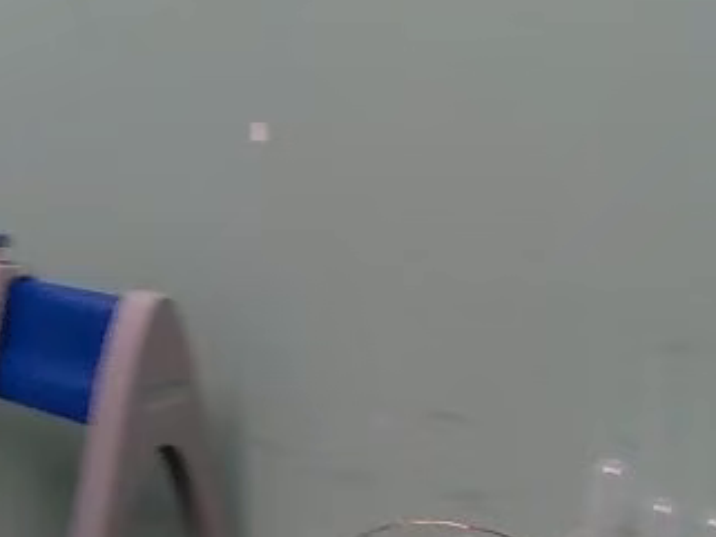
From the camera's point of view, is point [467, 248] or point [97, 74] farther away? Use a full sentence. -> Checking point [97, 74] against point [467, 248], the farther from the camera turns out to be point [97, 74].
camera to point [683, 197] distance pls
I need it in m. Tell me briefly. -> Judging by eye, point [683, 197] is 0.382m from the camera.
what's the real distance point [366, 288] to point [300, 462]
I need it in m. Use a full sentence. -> In the real scene, point [366, 288] and point [300, 462] are separated by 0.116m, point to point.
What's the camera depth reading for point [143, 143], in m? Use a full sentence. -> Seen from the camera, point [143, 143] lies at a depth of 0.571m.
